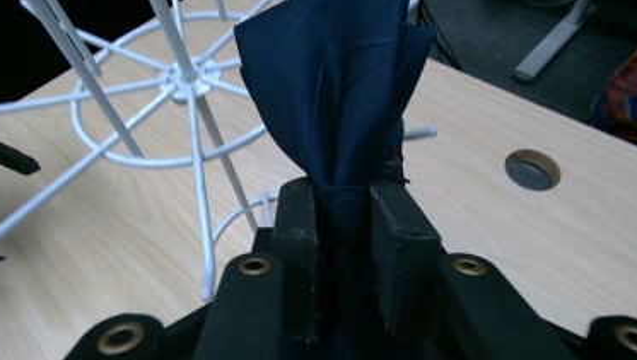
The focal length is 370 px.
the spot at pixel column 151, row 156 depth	0.402 metres.
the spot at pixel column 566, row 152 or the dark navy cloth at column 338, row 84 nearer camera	The dark navy cloth at column 338, row 84.
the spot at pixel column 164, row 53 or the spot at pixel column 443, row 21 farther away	The spot at pixel column 443, row 21.
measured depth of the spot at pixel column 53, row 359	0.291 metres.
